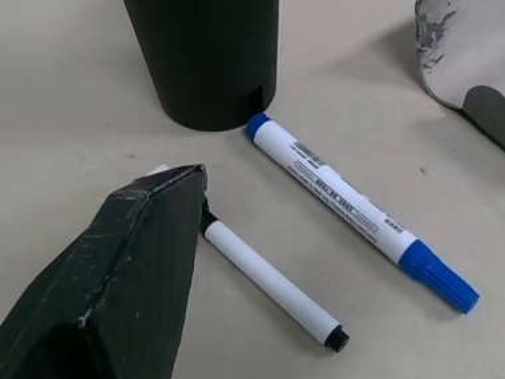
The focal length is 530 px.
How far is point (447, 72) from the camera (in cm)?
27.5
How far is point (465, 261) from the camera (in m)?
0.208
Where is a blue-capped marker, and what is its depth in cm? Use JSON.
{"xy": [396, 242], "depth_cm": 19.8}
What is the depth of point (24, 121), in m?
0.242
